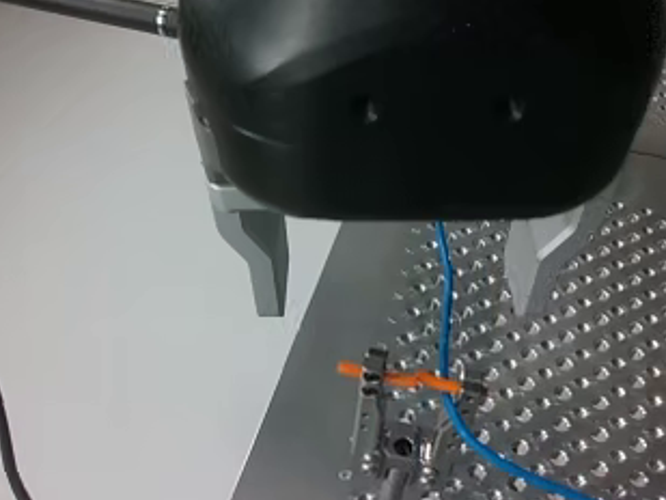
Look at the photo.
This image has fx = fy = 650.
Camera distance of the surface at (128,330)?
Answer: Approximately 391 mm.
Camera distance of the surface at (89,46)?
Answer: Approximately 630 mm.
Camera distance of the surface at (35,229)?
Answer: Approximately 449 mm.
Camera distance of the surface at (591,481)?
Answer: Approximately 323 mm.
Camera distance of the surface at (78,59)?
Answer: Approximately 612 mm.
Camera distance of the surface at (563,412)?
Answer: Approximately 349 mm.
